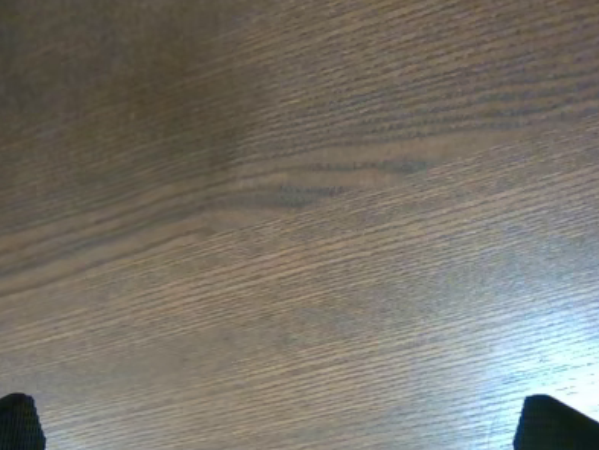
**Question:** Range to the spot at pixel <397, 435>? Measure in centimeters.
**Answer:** 22.9 cm

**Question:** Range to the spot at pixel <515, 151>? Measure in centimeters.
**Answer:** 21.6 cm

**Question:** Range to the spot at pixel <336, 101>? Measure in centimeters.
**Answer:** 22.0 cm

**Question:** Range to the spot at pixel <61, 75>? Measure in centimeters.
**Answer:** 22.9 cm

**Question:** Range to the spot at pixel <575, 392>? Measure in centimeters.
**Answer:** 22.1 cm

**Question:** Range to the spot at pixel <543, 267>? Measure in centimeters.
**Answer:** 21.8 cm

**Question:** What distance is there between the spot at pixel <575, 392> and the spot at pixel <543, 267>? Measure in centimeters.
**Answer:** 5.8 cm

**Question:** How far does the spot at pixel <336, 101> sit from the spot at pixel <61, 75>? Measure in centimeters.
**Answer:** 12.9 cm

